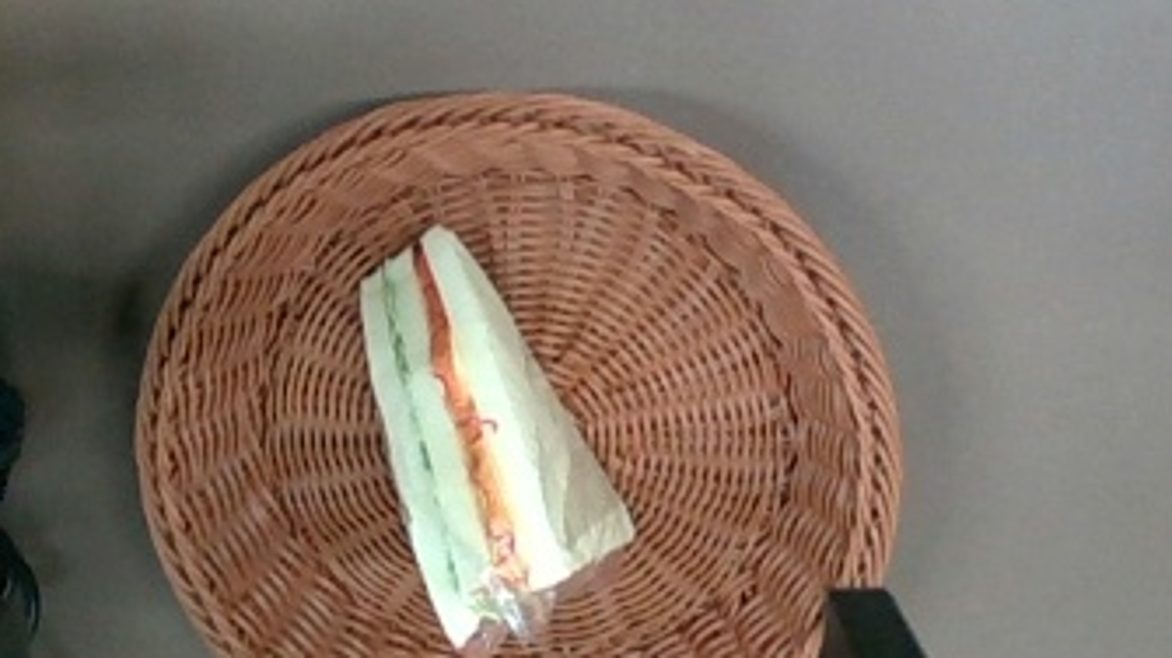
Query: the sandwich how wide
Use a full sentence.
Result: The physical width of the sandwich comes out to 6.7 cm.
